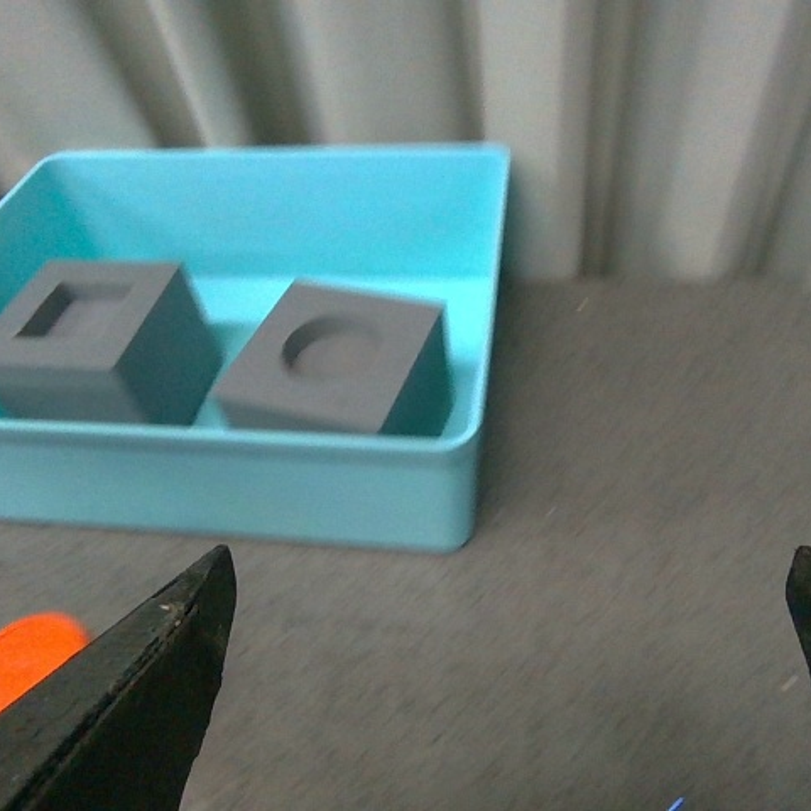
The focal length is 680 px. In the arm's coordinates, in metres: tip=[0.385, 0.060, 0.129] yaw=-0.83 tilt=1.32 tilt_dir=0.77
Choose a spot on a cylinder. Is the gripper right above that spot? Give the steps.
Cylinder: pixel (14, 664)
Where the gripper would land: below the picture
Gap right in the picture ~ -0.176 m
Gap up in the picture ~ 0.052 m
Picture right, in the arm's axes = (cos(yaw), sin(yaw)) = (cos(-0.83), sin(-0.83)) = (0.675, -0.738)
Picture up, in the arm's axes = (-sin(yaw), cos(yaw)) = (0.738, 0.675)
Move = gap right * picture right + gap up * picture up = -0.176 * (0.675, -0.738) + 0.052 * (0.738, 0.675) = (-0.080, 0.165) m
New position = tip + move = (0.385, 0.060) + (-0.080, 0.165) = (0.305, 0.225) m
Distance to move = sqrt((-0.080)**2 + 0.165**2) = 0.183 m
Lined up (within 0.02 m)? 0.183 >= 0.02, so no
